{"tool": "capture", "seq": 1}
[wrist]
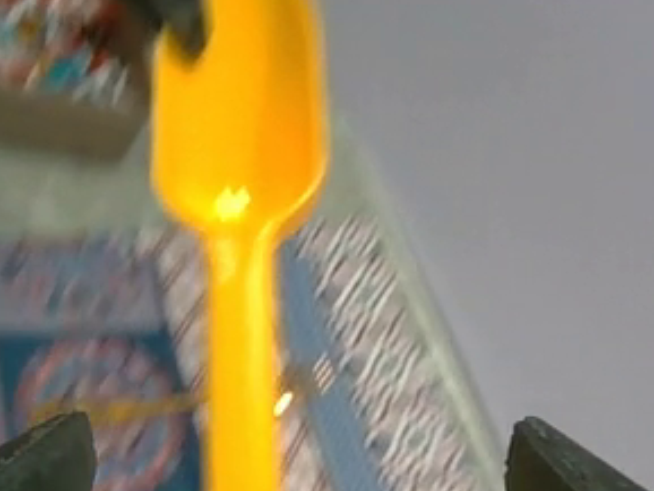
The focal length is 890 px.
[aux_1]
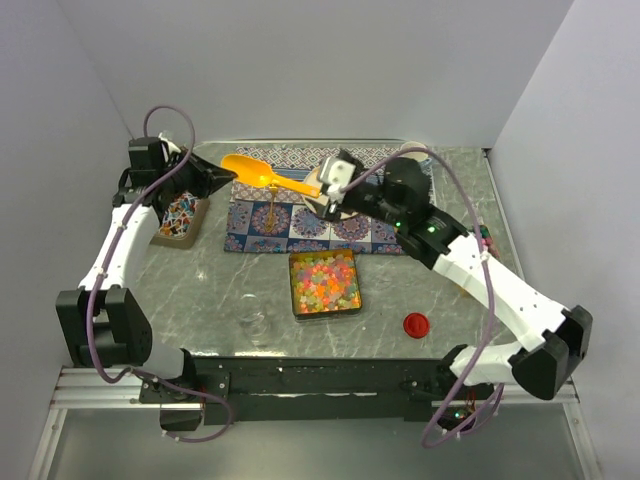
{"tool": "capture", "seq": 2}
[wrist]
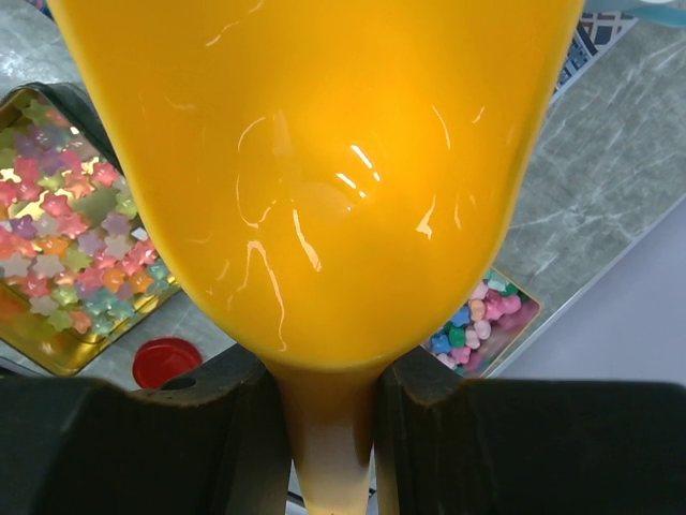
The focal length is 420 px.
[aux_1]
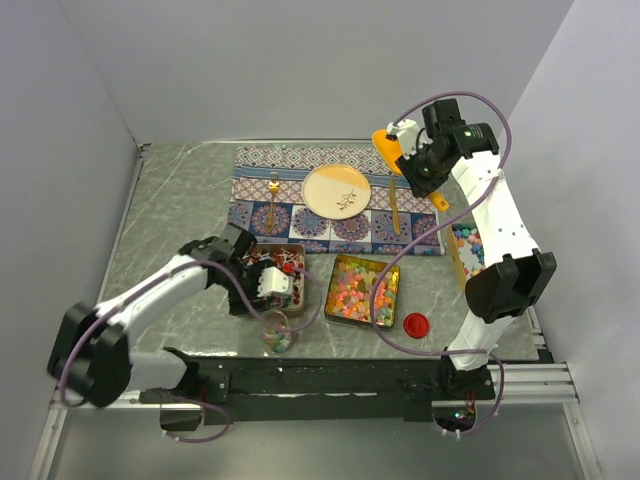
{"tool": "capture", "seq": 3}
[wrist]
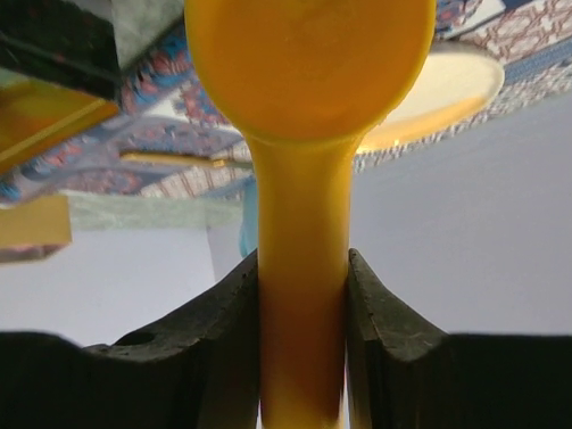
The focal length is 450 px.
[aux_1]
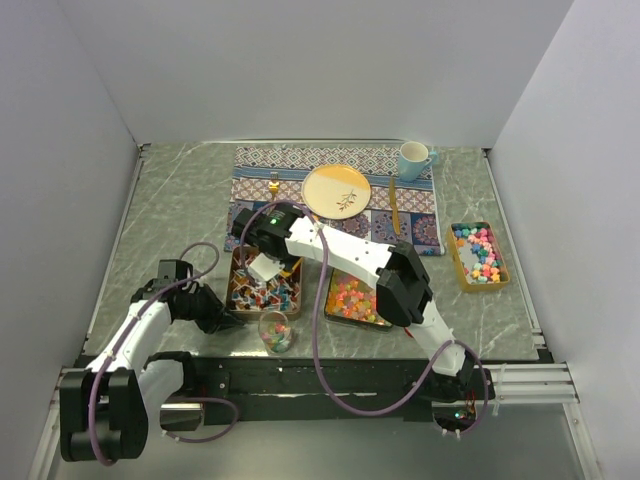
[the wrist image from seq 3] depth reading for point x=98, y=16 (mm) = 197
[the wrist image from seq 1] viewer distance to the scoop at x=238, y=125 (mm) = 327
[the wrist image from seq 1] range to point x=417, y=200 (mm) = 768
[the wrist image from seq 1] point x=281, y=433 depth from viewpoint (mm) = 597
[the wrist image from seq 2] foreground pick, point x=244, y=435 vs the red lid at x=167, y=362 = point x=244, y=435
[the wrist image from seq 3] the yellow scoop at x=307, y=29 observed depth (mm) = 89
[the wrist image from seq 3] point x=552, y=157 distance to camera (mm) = 489
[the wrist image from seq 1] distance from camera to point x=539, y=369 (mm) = 678
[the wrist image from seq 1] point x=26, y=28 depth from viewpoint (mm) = 646
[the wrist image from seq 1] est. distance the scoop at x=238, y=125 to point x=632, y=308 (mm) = 386
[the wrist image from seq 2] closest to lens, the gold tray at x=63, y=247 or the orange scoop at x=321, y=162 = orange scoop
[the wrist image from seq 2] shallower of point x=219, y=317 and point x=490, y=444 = point x=490, y=444
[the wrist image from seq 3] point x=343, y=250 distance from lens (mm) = 111
